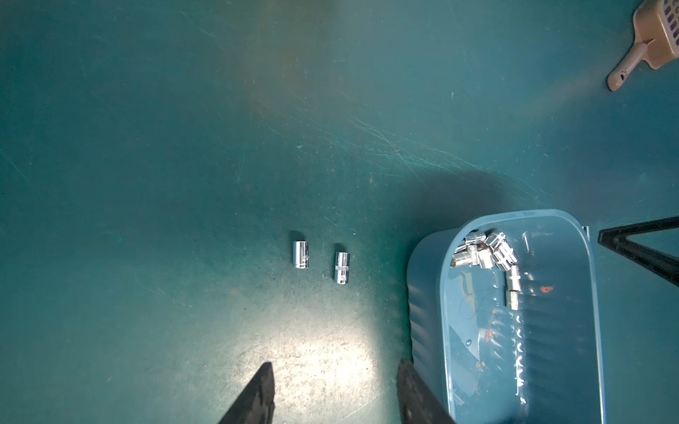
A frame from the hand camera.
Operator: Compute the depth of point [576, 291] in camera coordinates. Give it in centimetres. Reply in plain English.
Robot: The camera sees point [576, 291] at a depth of 22 cm.
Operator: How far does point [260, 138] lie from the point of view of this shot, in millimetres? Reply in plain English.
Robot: Point [260, 138] has a depth from the camera of 193 mm.
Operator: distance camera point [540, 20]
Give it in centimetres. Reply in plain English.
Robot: From where the picture was taken, point [540, 20] is about 28 cm away.
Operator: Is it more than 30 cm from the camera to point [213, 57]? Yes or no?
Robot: No
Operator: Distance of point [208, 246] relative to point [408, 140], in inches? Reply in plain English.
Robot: The real-world distance between point [408, 140] and point [208, 246] is approximately 8 in.
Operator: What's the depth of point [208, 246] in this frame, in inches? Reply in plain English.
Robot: In this image, the depth of point [208, 246] is roughly 7 in.
